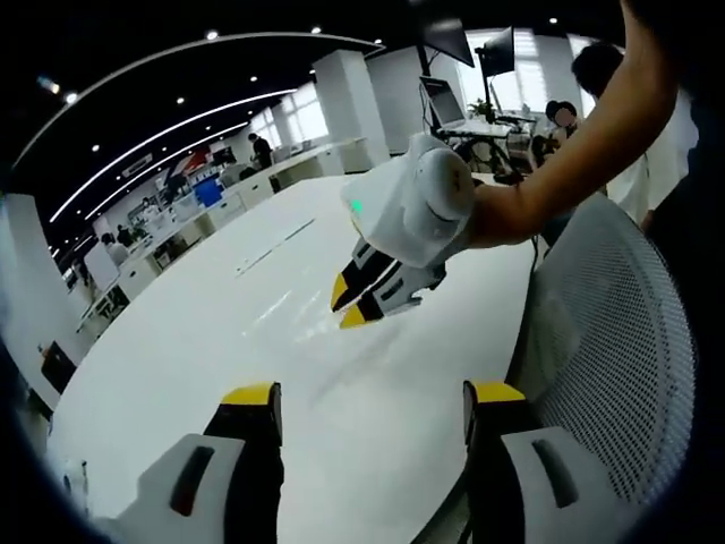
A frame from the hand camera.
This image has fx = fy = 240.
The real-world distance between pixel x=229, y=212 and pixel x=381, y=234 is approximately 99 inches.
The real-world distance between pixel x=377, y=254 and pixel x=266, y=162 is approximately 171 inches.
Measured from the camera, the closer of pixel x=229, y=212 and pixel x=414, y=168 is pixel x=414, y=168.
Pixel x=377, y=254 appears at a camera distance of 9 inches.
The distance from the camera to pixel x=309, y=221 comes out to 28 inches.
The real-world distance between pixel x=309, y=221 and pixel x=378, y=236 is approximately 24 inches.
Given pixel x=266, y=162 and pixel x=378, y=236, the farther one from the lens is pixel x=266, y=162.
